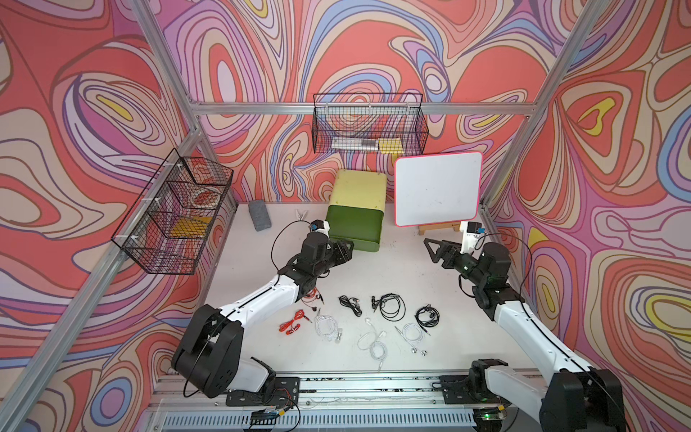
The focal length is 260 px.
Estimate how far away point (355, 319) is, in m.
0.884
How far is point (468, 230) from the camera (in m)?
0.720
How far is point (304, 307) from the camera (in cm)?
91.2
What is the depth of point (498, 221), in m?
1.188
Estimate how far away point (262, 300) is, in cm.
52.2
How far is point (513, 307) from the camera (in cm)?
56.5
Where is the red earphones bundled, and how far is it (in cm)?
(299, 314), 88.4 cm
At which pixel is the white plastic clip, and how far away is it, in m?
(299, 217), 1.144 m
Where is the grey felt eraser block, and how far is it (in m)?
(258, 209), 1.166 m
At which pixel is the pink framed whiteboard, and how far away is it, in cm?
(434, 188), 102.7 cm
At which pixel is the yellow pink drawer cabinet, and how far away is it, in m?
(353, 188), 0.973 m
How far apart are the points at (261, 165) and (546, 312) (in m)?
1.198
